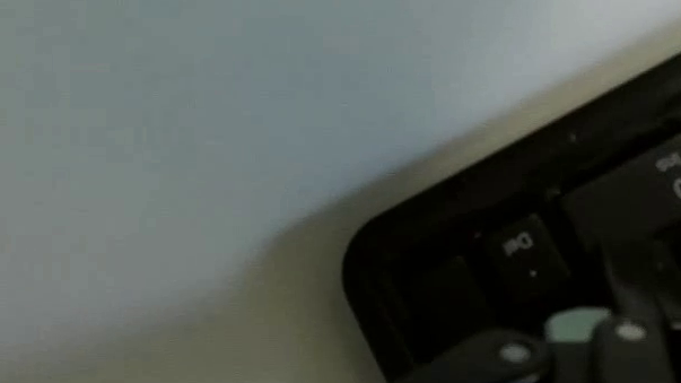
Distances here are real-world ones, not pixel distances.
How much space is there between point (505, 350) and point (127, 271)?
4.47 inches

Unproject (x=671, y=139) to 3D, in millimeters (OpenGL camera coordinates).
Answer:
(72, 12, -174)

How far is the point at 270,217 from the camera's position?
0.658 ft

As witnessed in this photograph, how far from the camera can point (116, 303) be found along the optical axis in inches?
8.05

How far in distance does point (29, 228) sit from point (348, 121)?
3.06 inches

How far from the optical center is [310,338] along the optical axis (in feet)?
0.66

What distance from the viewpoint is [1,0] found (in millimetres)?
207

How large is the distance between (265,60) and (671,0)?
97 mm

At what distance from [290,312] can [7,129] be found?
7.8cm

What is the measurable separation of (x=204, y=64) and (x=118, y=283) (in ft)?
0.18

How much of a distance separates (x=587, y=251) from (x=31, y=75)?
13.4 centimetres

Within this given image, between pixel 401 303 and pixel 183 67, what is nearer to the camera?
pixel 401 303

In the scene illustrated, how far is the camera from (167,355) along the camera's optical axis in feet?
0.67

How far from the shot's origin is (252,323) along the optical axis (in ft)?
0.66

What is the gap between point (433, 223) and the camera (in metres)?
0.18

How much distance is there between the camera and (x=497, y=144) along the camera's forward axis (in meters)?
0.19

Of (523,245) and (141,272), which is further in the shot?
(141,272)

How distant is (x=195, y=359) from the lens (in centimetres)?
20.3

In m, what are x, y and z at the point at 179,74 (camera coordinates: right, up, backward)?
(-0.037, 0.027, -0.203)

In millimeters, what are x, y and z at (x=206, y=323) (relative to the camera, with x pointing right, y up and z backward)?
(-31, -31, -202)

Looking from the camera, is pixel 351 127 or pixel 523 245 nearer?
pixel 523 245
